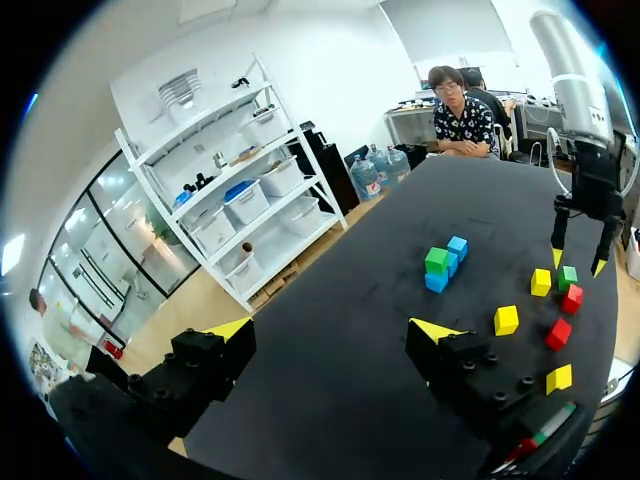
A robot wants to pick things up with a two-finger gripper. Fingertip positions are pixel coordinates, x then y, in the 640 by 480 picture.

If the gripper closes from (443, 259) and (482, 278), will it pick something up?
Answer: No

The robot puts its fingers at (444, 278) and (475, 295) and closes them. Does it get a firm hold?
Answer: No

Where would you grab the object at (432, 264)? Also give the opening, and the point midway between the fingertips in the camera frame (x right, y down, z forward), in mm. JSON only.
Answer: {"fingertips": [[416, 269], [466, 262]], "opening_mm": 89, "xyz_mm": [185, 36, 313]}

